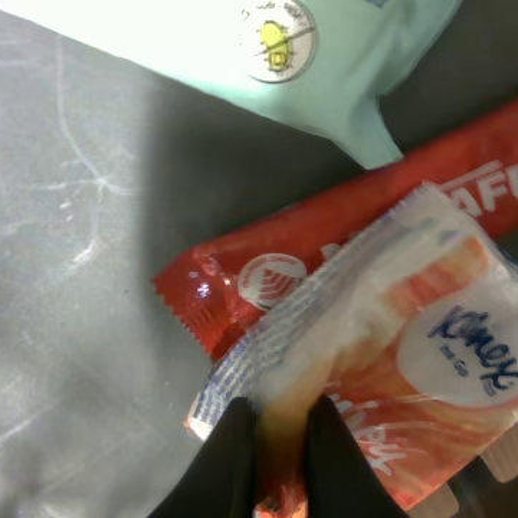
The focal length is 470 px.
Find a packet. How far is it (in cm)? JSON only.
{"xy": [417, 318], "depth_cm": 8.2}
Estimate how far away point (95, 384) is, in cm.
11.3
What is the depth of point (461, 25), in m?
0.090
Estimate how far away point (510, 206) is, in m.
0.090
